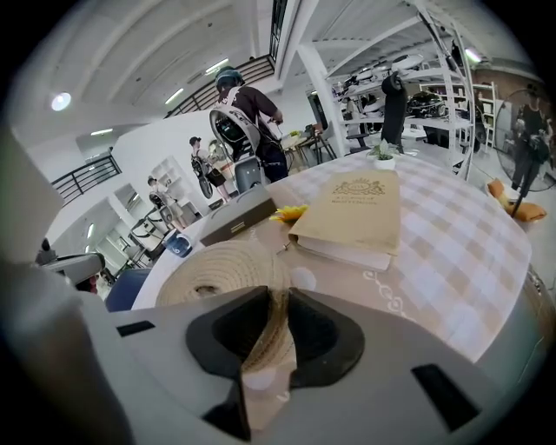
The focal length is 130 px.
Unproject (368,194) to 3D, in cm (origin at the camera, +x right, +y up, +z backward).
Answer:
(15.3, 5.1, -19.6)

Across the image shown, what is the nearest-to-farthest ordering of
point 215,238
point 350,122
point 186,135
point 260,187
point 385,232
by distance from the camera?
point 385,232 → point 215,238 → point 260,187 → point 350,122 → point 186,135

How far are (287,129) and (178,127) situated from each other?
12.270ft

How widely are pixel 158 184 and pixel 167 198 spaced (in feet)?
1.398

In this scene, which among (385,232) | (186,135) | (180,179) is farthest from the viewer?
(180,179)

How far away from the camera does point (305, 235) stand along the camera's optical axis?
19.2cm

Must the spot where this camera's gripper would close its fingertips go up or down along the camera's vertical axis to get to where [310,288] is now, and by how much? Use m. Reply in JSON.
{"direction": "down", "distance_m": 0.036}

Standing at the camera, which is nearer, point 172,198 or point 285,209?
point 285,209

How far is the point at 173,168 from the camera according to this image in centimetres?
277.2

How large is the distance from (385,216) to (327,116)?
2806 millimetres

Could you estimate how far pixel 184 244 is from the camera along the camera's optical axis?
1.311 ft

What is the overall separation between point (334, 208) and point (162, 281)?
0.575 metres

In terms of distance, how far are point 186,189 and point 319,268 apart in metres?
4.071

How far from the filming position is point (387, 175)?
0.210 metres

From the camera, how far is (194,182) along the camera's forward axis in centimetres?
322.5

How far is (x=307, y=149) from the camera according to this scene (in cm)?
338.7

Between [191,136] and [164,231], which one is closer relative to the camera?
[191,136]

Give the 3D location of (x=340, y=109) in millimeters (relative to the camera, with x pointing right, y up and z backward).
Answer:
(1107, 2045, -1777)

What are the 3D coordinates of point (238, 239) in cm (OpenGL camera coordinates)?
(-11.0, -4.1, -34.7)

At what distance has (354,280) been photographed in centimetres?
15.2

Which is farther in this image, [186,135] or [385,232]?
[186,135]

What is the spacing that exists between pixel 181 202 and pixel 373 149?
157.25 inches

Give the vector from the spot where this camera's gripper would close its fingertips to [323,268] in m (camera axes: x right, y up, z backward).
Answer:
(0.073, -0.012, -0.078)

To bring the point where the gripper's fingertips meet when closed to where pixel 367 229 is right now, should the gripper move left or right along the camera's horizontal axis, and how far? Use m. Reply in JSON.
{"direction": "right", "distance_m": 0.120}

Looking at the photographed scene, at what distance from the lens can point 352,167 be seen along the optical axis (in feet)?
1.302

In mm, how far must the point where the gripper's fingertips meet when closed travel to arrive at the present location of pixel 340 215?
147

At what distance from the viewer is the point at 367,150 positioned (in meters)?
0.463
